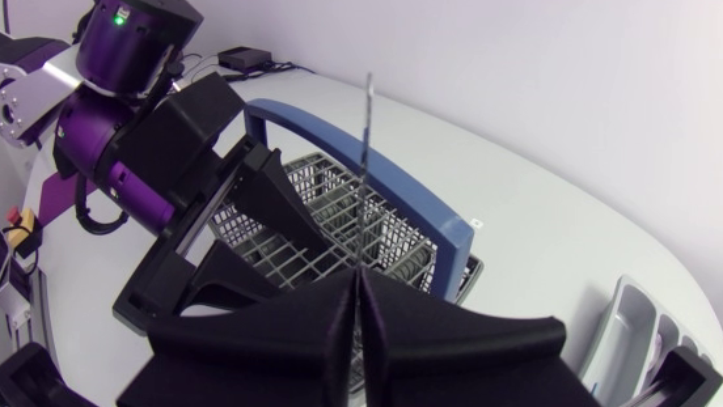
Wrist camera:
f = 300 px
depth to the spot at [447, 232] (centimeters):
13.0
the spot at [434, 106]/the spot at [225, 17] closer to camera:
spot at [434, 106]
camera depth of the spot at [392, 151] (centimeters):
56.1
